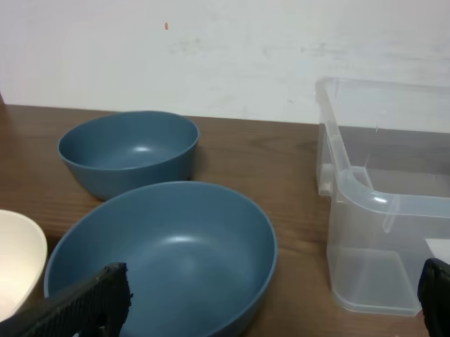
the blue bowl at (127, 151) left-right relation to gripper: Left
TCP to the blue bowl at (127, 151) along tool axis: 35.4 centimetres
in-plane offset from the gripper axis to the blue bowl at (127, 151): 21.4 centimetres left and 10.6 centimetres down
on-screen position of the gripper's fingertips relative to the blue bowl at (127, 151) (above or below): Below
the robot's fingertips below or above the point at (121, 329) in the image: Above
